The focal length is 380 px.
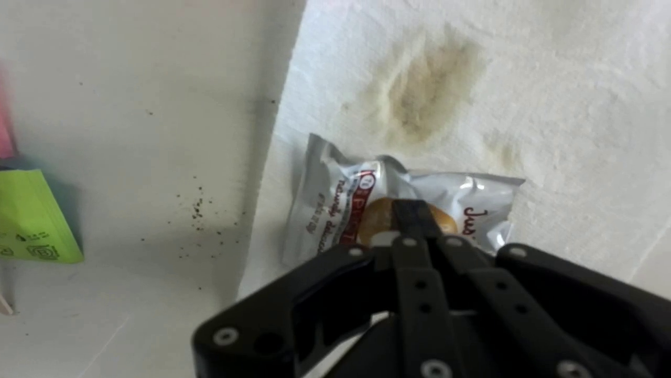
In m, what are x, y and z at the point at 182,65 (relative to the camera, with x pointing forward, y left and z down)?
(0.158, 0.064, -0.052)

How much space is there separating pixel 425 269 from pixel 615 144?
11.8 cm

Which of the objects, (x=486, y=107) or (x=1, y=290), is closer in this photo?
(x=486, y=107)

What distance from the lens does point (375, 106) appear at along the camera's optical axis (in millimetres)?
162

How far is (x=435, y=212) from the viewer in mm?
173

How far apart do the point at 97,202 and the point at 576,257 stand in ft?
0.75

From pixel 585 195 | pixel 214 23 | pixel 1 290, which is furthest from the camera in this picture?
pixel 1 290

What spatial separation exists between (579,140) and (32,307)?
0.28 metres

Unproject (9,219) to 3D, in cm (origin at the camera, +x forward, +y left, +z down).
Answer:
(16.3, 14.0, 1.2)

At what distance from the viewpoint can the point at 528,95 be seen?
0.518 feet

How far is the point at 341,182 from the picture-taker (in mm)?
166

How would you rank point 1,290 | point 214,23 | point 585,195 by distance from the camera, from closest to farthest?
1. point 214,23
2. point 585,195
3. point 1,290

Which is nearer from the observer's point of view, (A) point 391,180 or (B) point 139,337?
(A) point 391,180

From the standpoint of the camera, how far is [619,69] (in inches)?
6.03

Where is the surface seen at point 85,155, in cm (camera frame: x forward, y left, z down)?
(17.3, 11.4, -1.6)

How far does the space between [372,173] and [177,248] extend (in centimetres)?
10.2

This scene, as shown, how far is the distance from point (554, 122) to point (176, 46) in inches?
6.25

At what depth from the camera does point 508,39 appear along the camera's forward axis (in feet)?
0.49

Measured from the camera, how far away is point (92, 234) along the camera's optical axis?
0.19 meters

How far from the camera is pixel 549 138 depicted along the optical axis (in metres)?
0.16

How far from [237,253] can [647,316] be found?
0.16 m

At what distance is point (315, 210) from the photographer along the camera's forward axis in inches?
6.79
